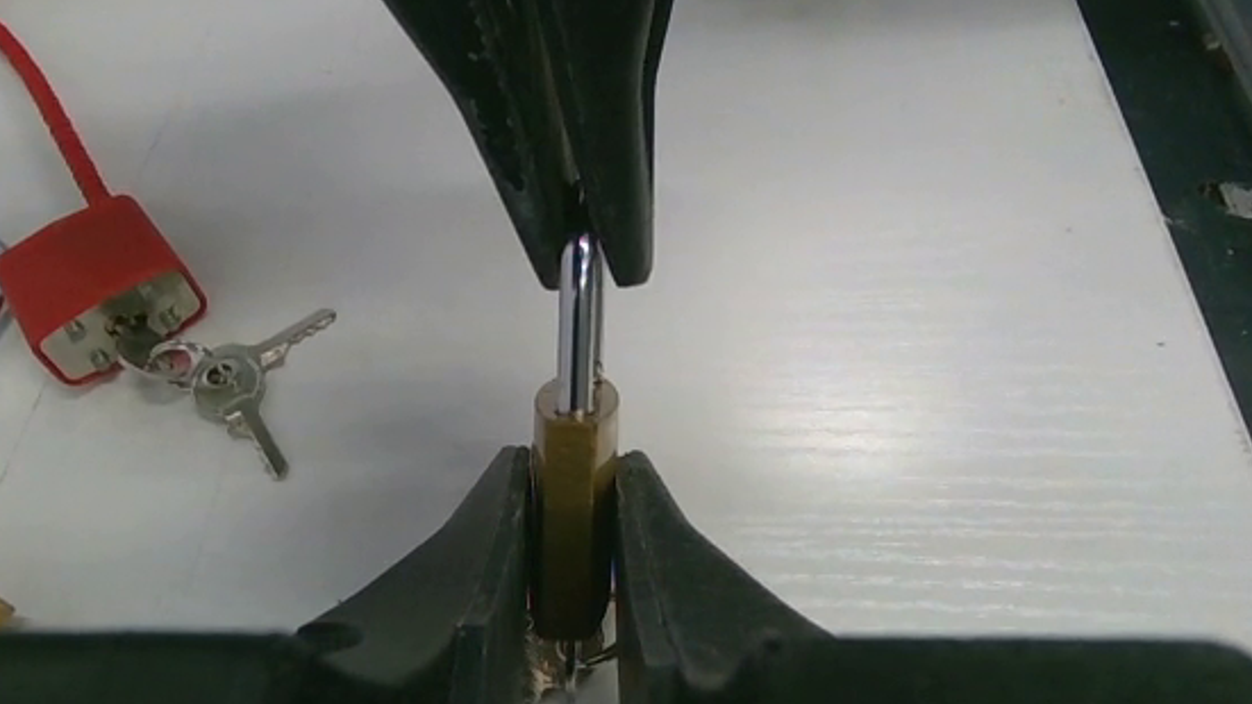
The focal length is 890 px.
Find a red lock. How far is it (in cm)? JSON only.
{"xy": [101, 266], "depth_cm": 18.2}
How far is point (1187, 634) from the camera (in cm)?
13.9
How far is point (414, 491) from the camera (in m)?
0.167
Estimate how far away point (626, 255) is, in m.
0.120
